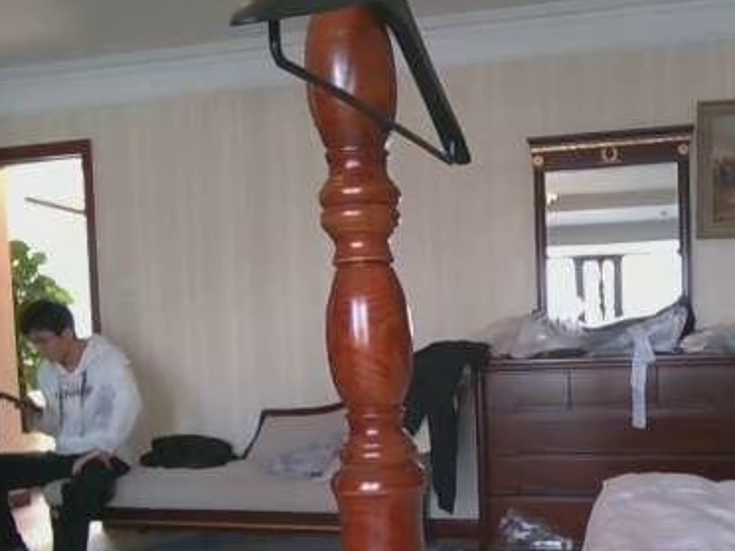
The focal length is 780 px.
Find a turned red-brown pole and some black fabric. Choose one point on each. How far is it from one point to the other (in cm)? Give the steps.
Turned red-brown pole: at (350, 48), depth ≈ 66.5 cm
Black fabric: at (186, 451), depth ≈ 388.8 cm
Gap across the image ≈ 143.6 cm
Depth gap = 388.8 − 66.5 = 322.3 cm
Straight-line distance = √(gap across the image² + depth gap²) = √(143.6² + 322.3²) = 352.8 cm
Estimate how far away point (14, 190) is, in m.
4.43
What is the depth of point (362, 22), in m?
0.67
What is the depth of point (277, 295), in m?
4.01
